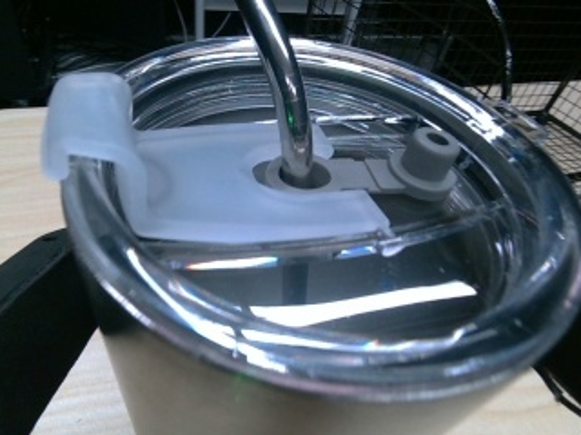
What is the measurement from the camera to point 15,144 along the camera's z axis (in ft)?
1.05

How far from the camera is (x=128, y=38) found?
5.551 ft

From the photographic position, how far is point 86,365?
203 millimetres

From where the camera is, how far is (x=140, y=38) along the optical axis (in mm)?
1671

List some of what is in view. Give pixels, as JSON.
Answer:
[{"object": "clear lid", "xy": [311, 299]}, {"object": "metal straw", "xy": [280, 82]}]

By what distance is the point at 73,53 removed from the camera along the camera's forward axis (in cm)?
179.4
